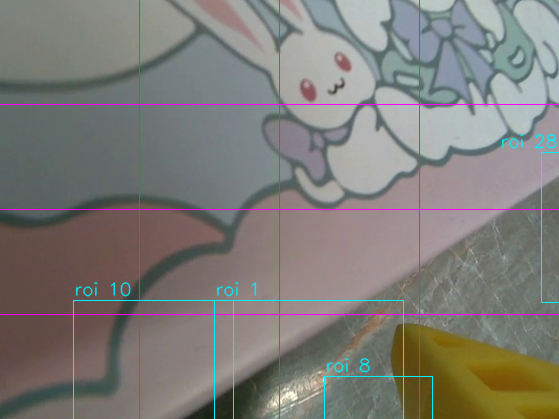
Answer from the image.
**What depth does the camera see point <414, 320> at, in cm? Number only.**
14.3

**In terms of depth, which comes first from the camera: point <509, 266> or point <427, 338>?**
point <427, 338>

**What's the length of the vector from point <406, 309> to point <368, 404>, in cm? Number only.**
3.8

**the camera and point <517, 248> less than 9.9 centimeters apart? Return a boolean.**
false

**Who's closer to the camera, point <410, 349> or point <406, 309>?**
point <410, 349>

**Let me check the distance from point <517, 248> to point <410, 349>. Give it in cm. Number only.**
13.6

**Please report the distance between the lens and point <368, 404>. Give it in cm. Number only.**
12.6

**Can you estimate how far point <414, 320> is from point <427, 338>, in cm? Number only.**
6.5

